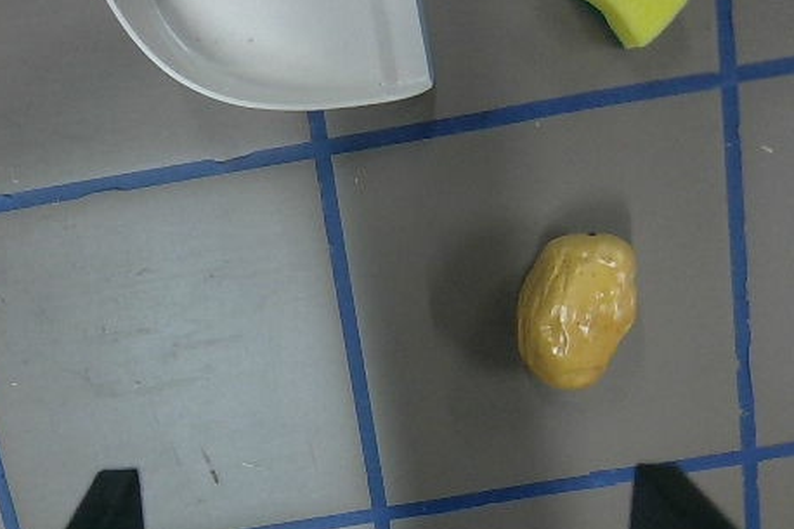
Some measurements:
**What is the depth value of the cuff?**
No cuff visible

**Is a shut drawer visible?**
No

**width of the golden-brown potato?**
0.065 m

